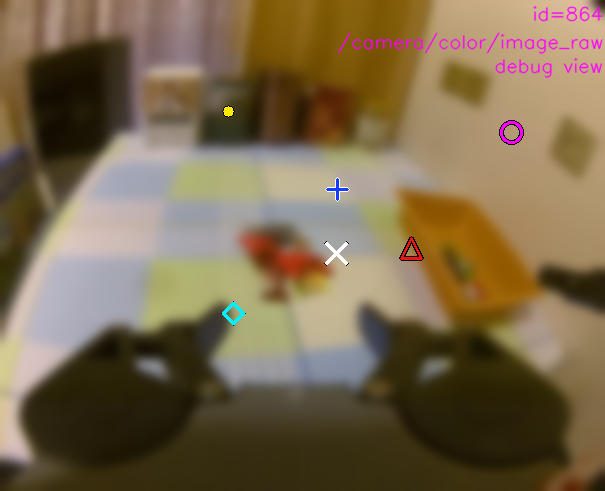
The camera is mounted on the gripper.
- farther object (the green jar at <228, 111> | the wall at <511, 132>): green jar
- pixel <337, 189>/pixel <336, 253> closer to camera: pixel <336, 253>
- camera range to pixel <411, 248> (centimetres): 46
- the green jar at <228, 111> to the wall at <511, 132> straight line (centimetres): 64
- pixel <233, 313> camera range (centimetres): 32
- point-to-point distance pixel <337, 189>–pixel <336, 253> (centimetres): 20
